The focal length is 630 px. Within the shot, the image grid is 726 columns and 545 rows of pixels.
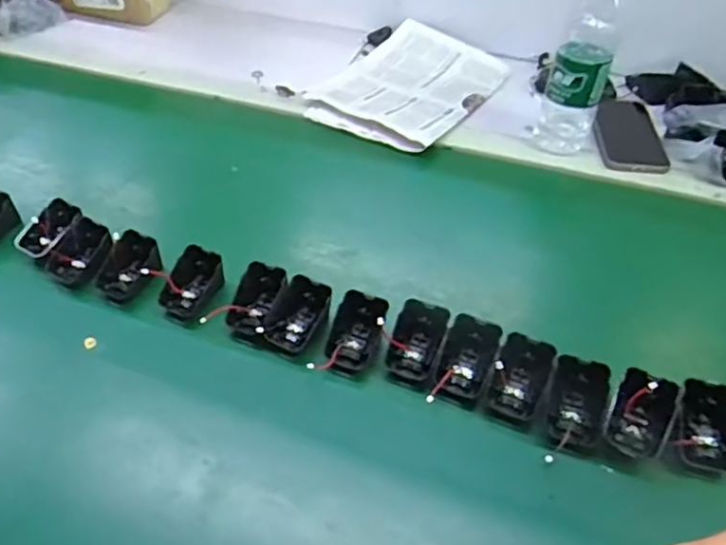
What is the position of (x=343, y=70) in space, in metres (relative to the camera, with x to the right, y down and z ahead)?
(-0.031, -0.299, 0.942)

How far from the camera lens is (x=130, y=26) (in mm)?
1048

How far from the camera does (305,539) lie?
45.9cm

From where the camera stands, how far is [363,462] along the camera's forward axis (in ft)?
1.62

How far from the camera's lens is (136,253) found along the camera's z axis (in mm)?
621

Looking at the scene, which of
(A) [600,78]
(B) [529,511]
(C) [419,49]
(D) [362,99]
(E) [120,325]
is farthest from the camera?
(C) [419,49]

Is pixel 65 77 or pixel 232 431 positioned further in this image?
pixel 65 77

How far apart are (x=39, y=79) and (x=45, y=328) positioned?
21.31 inches

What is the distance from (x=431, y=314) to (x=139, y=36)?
76.2cm

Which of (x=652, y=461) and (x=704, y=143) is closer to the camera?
(x=652, y=461)

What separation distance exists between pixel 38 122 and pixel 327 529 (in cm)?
79.9

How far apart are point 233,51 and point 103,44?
0.709 ft

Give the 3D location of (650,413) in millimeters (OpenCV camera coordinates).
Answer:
(229, 113, 515)

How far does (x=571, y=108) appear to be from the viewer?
779mm

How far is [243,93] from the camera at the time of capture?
0.90 metres

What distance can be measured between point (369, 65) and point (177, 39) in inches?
12.60

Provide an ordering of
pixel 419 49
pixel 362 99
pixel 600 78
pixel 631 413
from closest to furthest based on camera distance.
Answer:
pixel 631 413
pixel 600 78
pixel 362 99
pixel 419 49

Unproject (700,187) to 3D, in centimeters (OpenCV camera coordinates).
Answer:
(39.7, -10.0, 77.1)

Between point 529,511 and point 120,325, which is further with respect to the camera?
point 120,325

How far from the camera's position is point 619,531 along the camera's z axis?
464mm

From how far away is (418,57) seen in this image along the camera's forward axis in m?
0.98

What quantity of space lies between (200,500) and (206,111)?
614 millimetres

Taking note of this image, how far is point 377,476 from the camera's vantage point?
48.6cm
